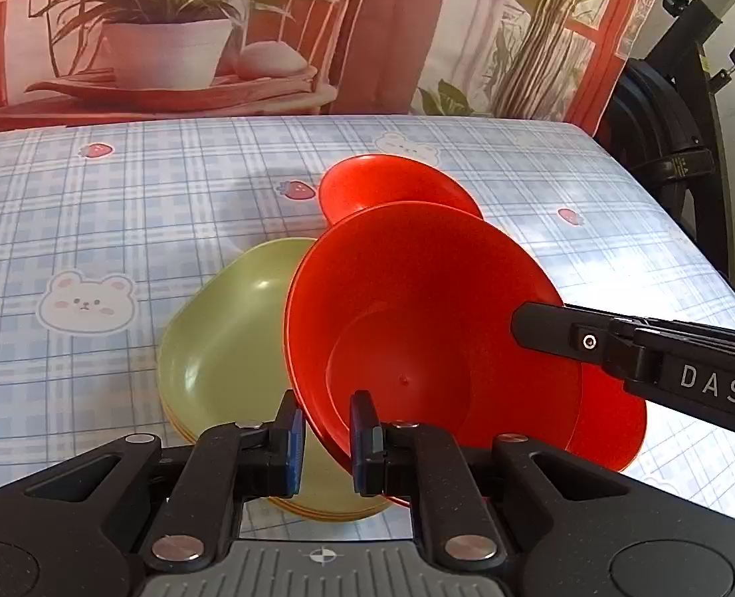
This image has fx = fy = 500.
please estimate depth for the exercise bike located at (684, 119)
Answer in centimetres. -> 67.4 cm
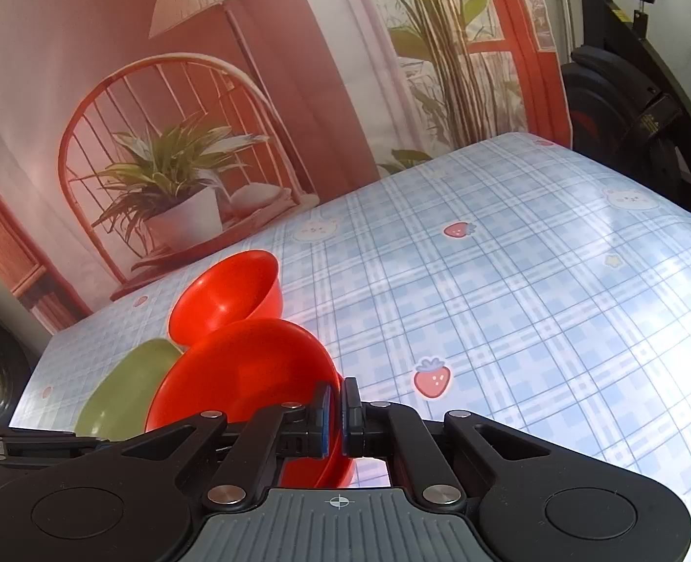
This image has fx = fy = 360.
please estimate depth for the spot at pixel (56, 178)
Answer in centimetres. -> 48.6 cm
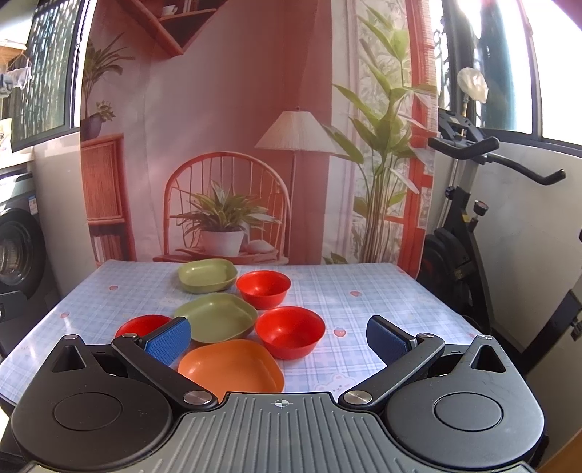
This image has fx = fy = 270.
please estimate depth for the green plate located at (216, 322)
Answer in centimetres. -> 52.1 cm
